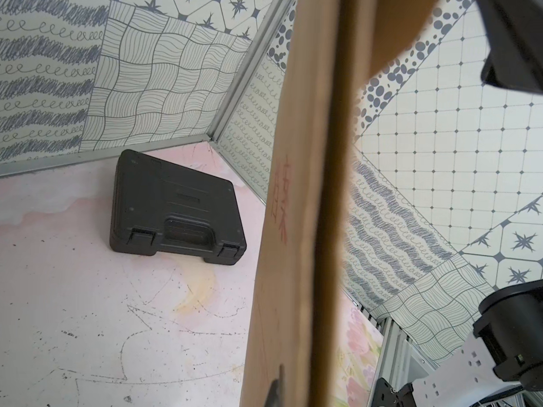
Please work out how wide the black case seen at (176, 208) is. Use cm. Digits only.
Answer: 22.8
